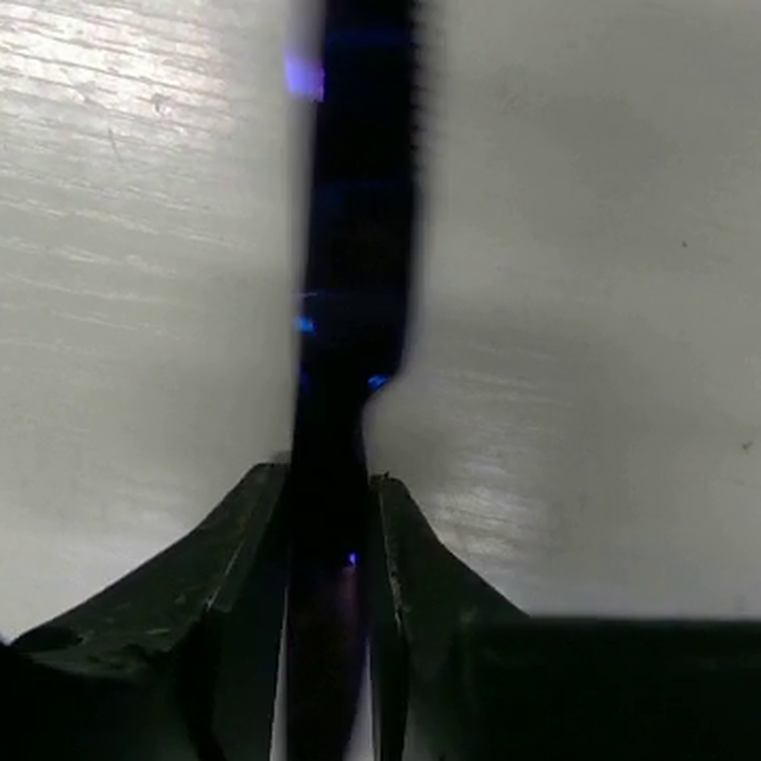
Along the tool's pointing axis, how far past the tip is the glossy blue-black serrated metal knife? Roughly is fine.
4 cm

